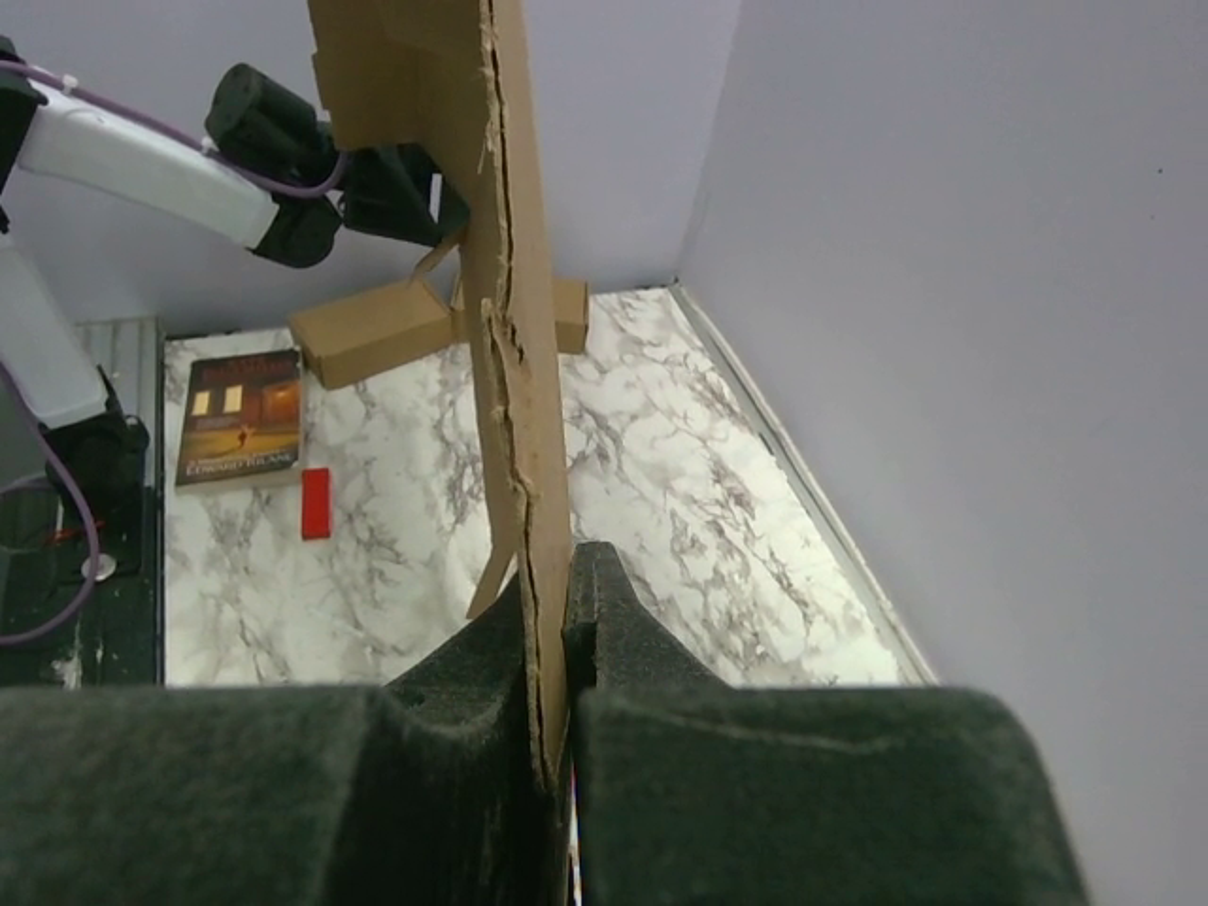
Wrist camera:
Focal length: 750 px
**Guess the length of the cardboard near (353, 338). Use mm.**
~188 mm

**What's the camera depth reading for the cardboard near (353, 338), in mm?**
~914 mm

